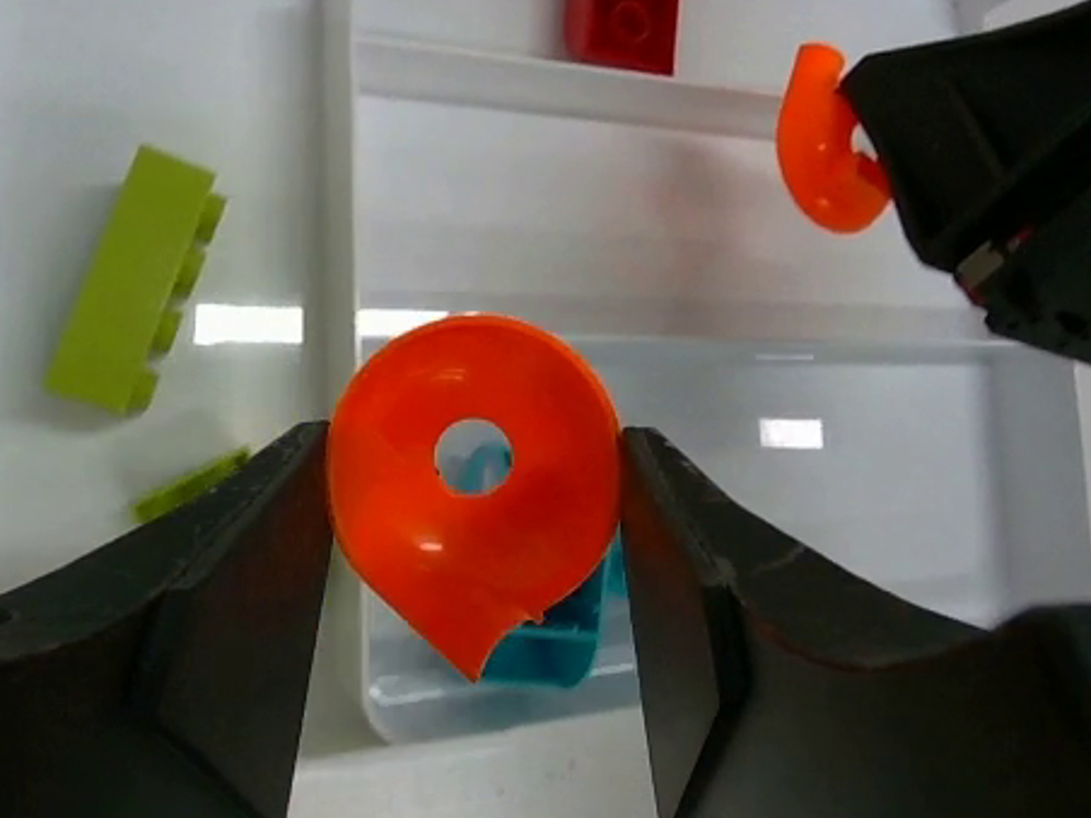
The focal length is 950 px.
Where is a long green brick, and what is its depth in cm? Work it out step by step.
Pixel: (150, 256)
Opposite edges: (91, 405), (184, 161)
Size in the image = sqrt((184 - 91)^2 + (405 - 161)^2) = 261 px
True size: about 6.2 cm
Distance = focal length * true size / size in the image = 950 * 6.2 / 261 = 22.6 cm
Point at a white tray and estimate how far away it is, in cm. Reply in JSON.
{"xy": [307, 3], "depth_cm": 27.9}
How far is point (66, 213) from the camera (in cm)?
24.8
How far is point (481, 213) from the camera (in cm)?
29.2
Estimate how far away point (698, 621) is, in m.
0.086
